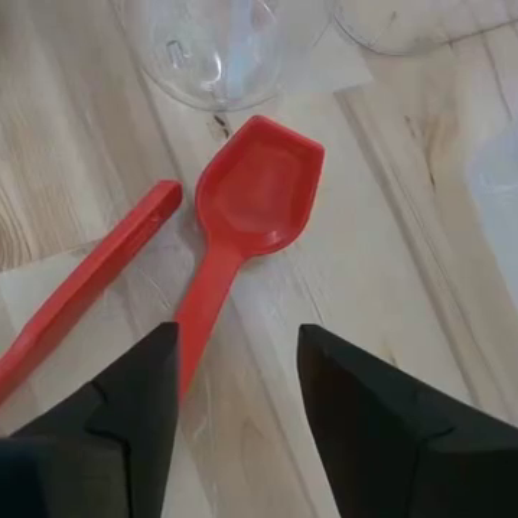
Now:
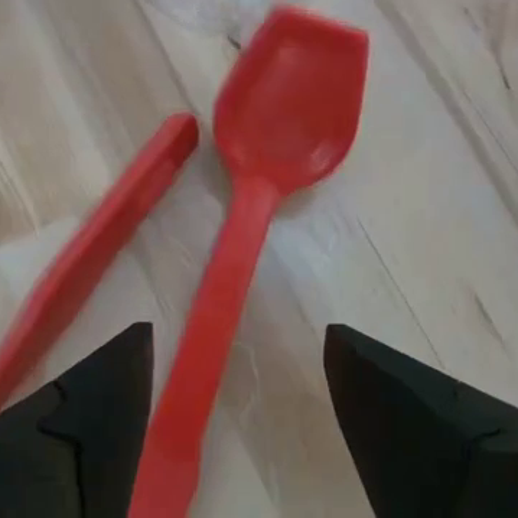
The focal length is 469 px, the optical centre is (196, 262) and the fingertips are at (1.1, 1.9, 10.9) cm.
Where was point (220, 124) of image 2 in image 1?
[201, 197]
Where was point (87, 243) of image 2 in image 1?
[85, 277]
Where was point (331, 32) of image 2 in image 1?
[294, 142]
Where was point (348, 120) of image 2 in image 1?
[302, 209]
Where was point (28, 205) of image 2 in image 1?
[29, 239]
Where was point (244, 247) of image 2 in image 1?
[210, 297]
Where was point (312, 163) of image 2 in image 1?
[271, 237]
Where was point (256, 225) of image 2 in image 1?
[223, 279]
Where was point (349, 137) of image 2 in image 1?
[302, 222]
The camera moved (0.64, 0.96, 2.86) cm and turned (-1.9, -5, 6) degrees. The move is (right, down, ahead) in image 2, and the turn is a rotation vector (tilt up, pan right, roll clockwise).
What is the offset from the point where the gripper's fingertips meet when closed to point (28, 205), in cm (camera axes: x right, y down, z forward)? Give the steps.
Same point in image 1: (29, 239)
Lens distortion: small
With the camera's turn undone = (29, 239) rotated by (1.9, 5, -6) degrees = (71, 239)
Disparity in x = 71 - 28 = 43 px
Pixels from centre = 71 - 196 = -125 px
Depth = (focal length * move right - pixels from centre * move ahead) / disparity = (469 * 0.64 - (-125) * 2.86) / 43 = (300.16 - (-357.5)) / 43 = 657.66 / 43 = 15.3 cm
Right of the camera = (x - centre x) * depth / focal length = (28 - 196) * 15.3 / 469 = -5.5 cm
Down from the camera = (y - centre y) * depth / focal length = (205 - 262) * 15.3 / 469 = -1.9 cm
From the fingertips = (right, down, depth) - fingertips = (-5.5, -1.9, 15.3) - (1.1, 1.9, 10.9) = (-6.6, -3.8, 4.4) cm
Is that point where the fingertips would close? no
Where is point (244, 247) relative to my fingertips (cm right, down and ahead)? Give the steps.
Same point in image 1: (210, 297)
Lens distortion: small
With the camera's turn undone = (210, 297) rotated by (1.9, 5, -6) degrees = (254, 278)
Disparity in y = 278 - 247 = 31 px
Pixels from centre = 278 - 262 = 16 px
Depth = (focal length * move down - pixels from centre * move ahead) / disparity = (469 * 0.96 - 16 * 2.86) / 31 = (450.24 - 45.76) / 31 = 404.48 / 31 = 13.0 cm
Right of the camera = (x - centre x) * depth / focal length = (244 - 196) * 13.0 / 469 = 1.3 cm
Down from the camera = (y - centre y) * depth / focal length = (247 - 262) * 13.0 / 469 = -0.4 cm
From the fingertips = (right, down, depth) - fingertips = (1.3, -0.4, 13.0) - (1.1, 1.9, 10.9) = (0.2, -2.3, 2.1) cm
Is that point where the fingertips would close? no
